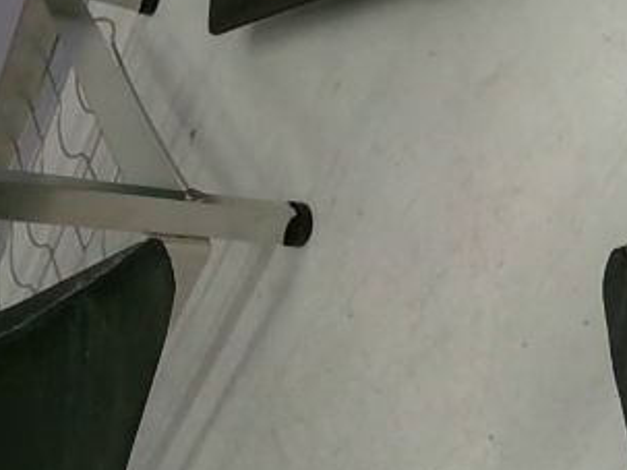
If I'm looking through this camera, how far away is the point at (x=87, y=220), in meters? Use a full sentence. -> The point at (x=87, y=220) is at a depth of 0.359 m.
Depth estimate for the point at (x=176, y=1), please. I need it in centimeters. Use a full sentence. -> From the lens, the point at (x=176, y=1) is about 56.2 cm away.
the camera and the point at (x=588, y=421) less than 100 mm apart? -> no
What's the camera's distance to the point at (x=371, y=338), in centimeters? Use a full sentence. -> The estimated depth of the point at (x=371, y=338) from the camera is 37.1 cm.
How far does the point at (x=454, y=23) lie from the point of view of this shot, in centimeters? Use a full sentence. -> The z-distance from the camera to the point at (x=454, y=23) is 34.2 cm.
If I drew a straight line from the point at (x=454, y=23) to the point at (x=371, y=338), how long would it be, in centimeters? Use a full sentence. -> The point at (x=454, y=23) and the point at (x=371, y=338) are 14.5 cm apart.
